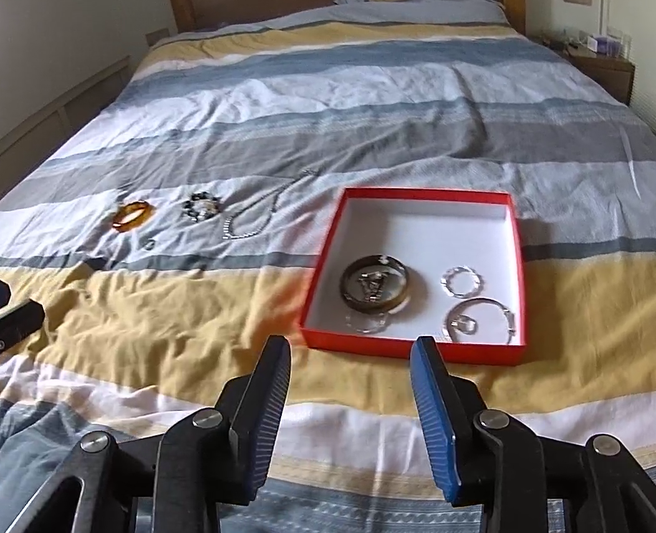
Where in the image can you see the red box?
(514, 272)

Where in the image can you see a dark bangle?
(375,288)

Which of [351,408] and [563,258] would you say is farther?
[563,258]

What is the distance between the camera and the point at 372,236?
456 millimetres

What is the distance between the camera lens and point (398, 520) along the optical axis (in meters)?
0.23

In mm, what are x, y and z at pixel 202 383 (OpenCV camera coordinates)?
(-122, 113, 346)

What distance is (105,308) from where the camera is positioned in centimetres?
43.8

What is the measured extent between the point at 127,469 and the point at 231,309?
0.36 meters

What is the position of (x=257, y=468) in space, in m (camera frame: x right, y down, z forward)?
(-0.016, 0.044, 0.074)

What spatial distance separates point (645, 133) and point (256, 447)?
31.68 inches

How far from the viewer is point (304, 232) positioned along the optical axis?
0.49 metres

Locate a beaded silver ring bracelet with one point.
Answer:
(462, 282)

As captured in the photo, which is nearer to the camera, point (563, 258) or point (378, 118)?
point (563, 258)

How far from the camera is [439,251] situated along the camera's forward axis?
16.59 inches

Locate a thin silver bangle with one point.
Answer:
(479, 321)

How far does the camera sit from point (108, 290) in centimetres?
46.5

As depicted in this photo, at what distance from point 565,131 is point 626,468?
0.68 metres

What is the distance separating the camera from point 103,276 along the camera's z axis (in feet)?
1.60

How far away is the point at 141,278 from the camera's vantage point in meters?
0.47

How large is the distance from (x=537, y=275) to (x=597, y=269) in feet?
0.24

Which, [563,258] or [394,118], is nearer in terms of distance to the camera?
[563,258]
